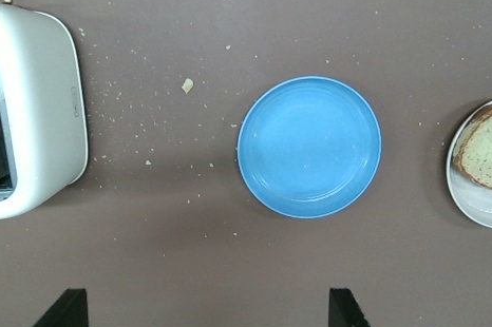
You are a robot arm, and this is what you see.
Should someone behind the camera, looking the same way, grab the toaster with their right or left hand to avoid reaching across their body? Answer: left
If the toaster were moved across to the opposite side of the gripper, which way would it go in the image, left or right? Answer: right
